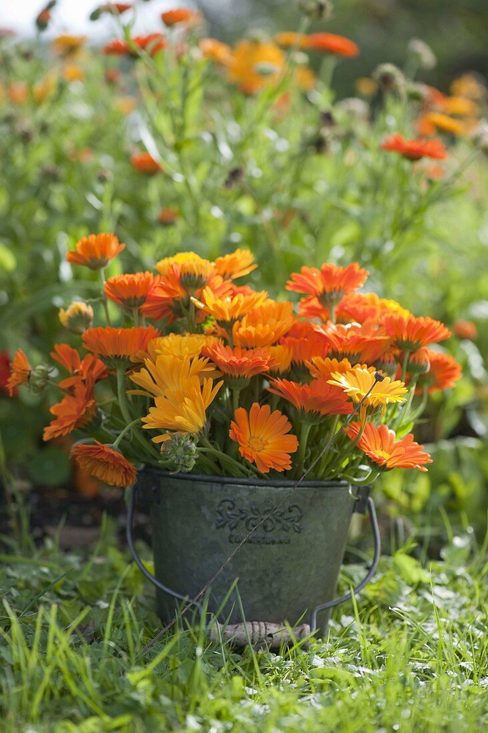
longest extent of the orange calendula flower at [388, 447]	0.07 meters
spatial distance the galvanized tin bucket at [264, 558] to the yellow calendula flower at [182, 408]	0.14 meters
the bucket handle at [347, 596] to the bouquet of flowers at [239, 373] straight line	0.21 meters
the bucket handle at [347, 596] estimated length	0.19 meters
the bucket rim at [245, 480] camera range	0.88 meters
